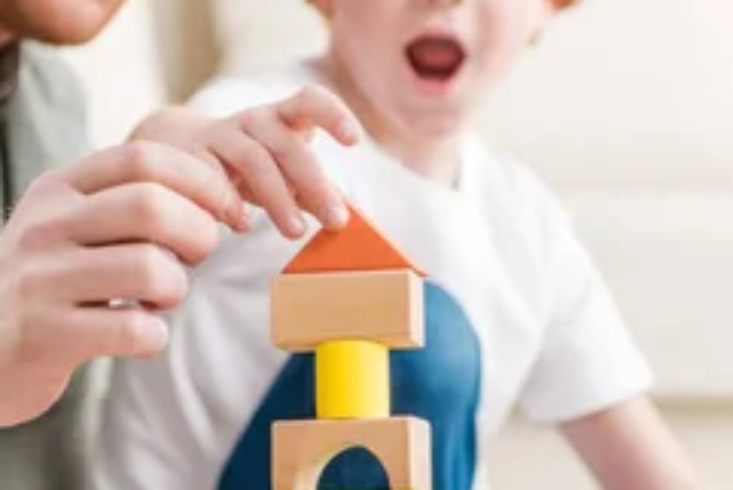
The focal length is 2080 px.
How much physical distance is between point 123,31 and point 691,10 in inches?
24.7

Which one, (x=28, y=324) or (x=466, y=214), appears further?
(x=466, y=214)

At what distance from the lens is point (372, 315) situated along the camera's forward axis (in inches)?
30.8

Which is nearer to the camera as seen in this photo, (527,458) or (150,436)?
(150,436)

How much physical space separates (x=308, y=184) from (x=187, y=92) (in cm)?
144

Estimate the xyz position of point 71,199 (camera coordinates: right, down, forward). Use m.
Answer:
(-0.11, -0.02, 0.76)

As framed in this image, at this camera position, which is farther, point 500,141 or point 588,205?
point 500,141

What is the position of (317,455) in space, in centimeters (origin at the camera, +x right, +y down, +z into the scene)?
(-2, 8, 80)

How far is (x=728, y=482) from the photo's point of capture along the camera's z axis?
1.60 metres

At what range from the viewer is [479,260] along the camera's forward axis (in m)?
1.27

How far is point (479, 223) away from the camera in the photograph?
1297 millimetres

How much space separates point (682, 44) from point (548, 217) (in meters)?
0.86

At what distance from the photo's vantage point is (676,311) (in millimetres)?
1598

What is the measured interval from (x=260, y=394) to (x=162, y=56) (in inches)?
42.8

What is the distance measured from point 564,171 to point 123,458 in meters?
0.94

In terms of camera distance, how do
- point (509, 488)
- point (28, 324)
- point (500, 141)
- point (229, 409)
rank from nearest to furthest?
point (28, 324)
point (229, 409)
point (509, 488)
point (500, 141)

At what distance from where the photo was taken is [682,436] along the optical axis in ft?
5.28

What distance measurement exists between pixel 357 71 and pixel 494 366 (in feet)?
0.68

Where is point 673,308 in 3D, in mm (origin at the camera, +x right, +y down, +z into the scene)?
(236, 49, 1598)

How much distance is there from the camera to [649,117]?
82.9 inches

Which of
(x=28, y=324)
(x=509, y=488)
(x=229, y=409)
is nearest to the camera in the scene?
(x=28, y=324)

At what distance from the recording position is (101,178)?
2.51 feet

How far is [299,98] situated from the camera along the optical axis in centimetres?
78
